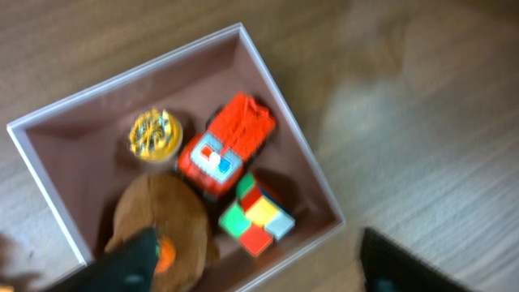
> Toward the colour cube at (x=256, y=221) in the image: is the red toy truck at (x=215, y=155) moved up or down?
Down.
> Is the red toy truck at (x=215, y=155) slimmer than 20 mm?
No.
